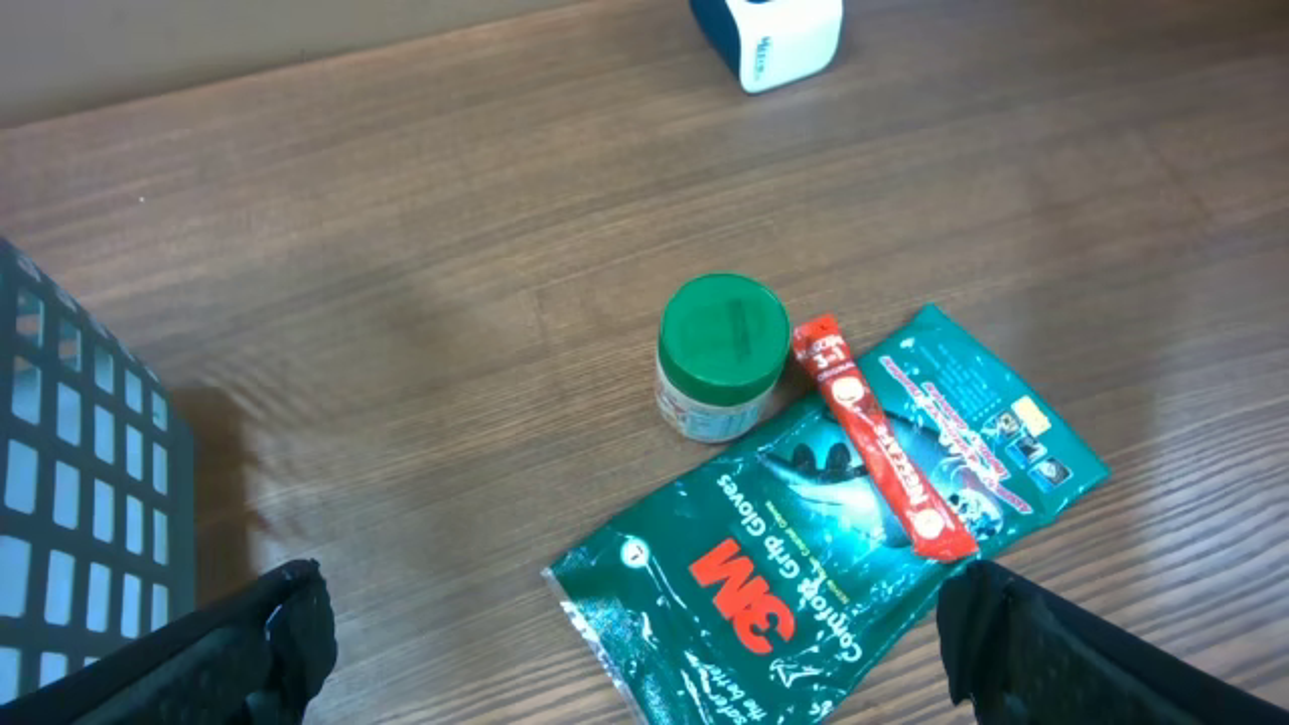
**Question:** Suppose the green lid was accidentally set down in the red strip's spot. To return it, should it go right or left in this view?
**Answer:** left

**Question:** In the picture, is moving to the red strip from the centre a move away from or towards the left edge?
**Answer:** away from

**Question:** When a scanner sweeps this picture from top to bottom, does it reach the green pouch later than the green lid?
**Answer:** yes

